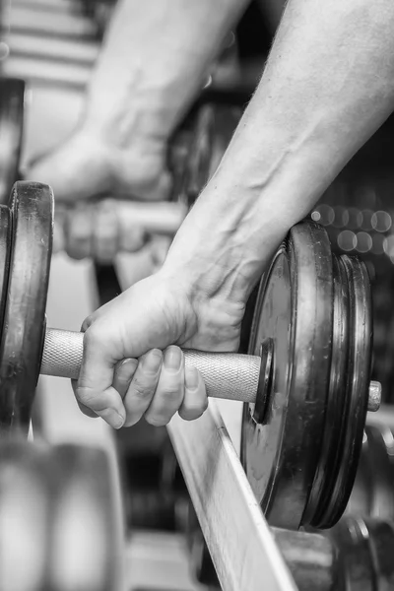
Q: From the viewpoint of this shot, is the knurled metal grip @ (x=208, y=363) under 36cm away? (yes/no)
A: No
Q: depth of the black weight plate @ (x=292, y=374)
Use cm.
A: 75.0cm
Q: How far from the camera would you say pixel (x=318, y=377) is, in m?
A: 0.750m
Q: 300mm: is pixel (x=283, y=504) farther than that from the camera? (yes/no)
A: Yes
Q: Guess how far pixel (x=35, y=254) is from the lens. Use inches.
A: 29.2in
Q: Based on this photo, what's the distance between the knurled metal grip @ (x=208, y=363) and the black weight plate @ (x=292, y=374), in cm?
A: 8.7cm
